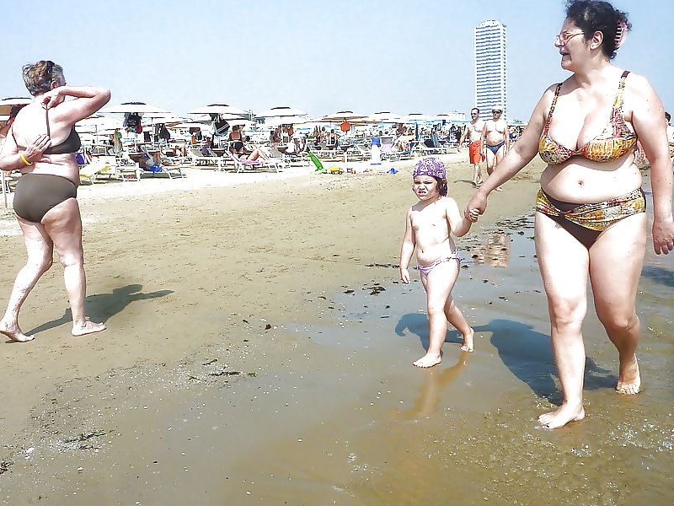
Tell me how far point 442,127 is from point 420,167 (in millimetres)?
52433

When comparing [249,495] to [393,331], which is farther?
[393,331]

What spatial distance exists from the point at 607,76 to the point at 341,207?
813cm

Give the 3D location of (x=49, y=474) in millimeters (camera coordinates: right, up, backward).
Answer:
(-1314, -1011, -2730)

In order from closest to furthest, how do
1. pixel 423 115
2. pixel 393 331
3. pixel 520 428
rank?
pixel 520 428, pixel 393 331, pixel 423 115

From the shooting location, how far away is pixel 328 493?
8.23 feet

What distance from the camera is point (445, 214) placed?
156 inches

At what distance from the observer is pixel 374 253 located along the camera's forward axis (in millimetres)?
7311

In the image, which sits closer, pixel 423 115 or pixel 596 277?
pixel 596 277

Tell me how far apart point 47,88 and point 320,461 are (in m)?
3.40

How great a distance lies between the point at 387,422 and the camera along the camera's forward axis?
3111 millimetres

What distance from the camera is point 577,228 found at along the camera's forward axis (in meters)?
2.97

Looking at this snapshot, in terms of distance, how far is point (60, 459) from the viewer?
2856mm

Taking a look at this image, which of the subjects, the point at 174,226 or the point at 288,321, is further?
the point at 174,226

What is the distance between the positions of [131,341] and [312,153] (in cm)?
2122

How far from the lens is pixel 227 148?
2463cm

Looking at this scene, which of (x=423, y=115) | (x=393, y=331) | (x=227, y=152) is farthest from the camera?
(x=423, y=115)

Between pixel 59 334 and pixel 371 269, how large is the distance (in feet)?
10.6

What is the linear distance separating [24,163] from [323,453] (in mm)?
3097

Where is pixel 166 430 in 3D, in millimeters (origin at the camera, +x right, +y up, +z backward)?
(-889, -925, -3100)

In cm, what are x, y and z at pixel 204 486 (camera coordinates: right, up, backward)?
(-58, -102, -259)

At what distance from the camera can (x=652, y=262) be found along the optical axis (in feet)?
22.1

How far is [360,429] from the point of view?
3041 millimetres
